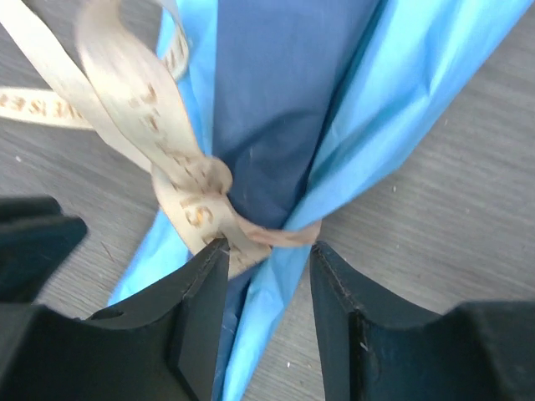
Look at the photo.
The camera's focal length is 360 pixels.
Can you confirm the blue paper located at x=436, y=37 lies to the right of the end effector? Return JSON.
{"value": true}
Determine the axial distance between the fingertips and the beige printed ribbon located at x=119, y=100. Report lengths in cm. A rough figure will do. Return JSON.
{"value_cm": 1}
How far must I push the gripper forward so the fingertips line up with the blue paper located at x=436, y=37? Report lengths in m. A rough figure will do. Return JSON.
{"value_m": 0.06}
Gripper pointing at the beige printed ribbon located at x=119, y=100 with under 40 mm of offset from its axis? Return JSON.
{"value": false}
